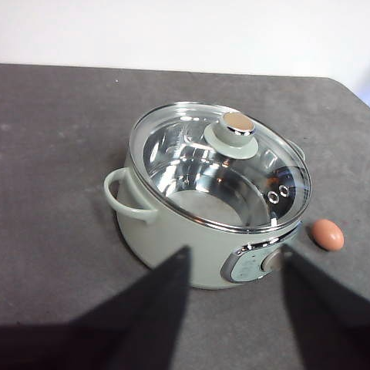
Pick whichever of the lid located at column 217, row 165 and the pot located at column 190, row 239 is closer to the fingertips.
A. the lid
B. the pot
B
